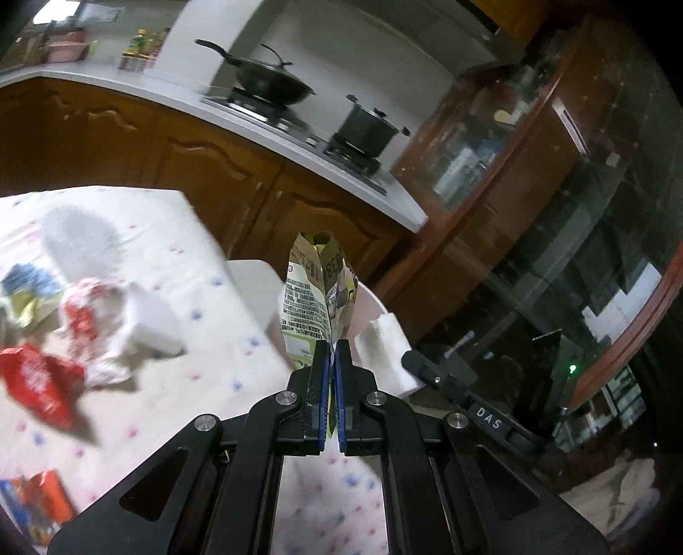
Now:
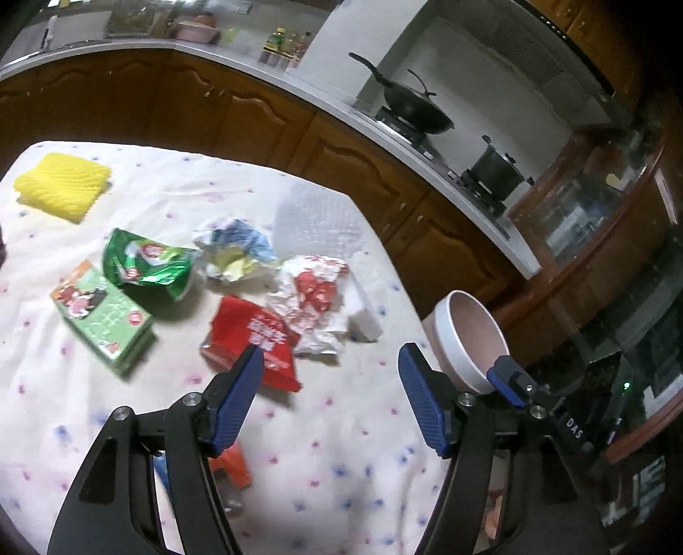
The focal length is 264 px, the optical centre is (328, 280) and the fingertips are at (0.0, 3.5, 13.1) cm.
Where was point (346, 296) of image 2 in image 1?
[125, 314]
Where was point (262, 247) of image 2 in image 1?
[44, 284]
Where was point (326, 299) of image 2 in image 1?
[88, 326]
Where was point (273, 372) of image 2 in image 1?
[51, 414]
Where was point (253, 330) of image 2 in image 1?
[24, 375]
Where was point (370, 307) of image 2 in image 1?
[164, 317]
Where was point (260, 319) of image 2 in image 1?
[29, 362]
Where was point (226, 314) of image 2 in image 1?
[4, 366]
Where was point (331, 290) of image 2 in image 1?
[90, 314]
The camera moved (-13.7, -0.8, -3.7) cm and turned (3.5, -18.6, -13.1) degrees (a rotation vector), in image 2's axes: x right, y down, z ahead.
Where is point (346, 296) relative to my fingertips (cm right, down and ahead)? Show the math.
In image 1: (125, 314)
Lens distortion: too large to triangulate
Depth by eye ≈ 26.2 cm
Right of the camera = (x − centre x) × depth / focal length = (346 − 328) × 26.2 / 264 = 1.8 cm
Down from the camera = (y − centre y) × depth / focal length = (296 − 280) × 26.2 / 264 = 1.6 cm
From the fingertips = (right, down, depth) − fingertips = (1.8, 1.6, 26.2) − (0.0, 3.5, 13.1) = (1.8, -1.9, 13.1) cm
If I closed now, would that point be between the fingertips? no
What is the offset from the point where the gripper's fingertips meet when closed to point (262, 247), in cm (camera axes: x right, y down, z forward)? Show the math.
In image 1: (44, 284)
Lens distortion: too large to triangulate
Depth by eye ≈ 24.7 cm
Right of the camera ≈ -6.4 cm
Down from the camera ≈ -3.1 cm
From the fingertips = (right, down, depth) − fingertips = (-6.4, -3.1, 24.7) − (0.0, 3.5, 13.1) = (-6.4, -6.6, 11.6) cm
If I closed now, would that point be between the fingertips? no
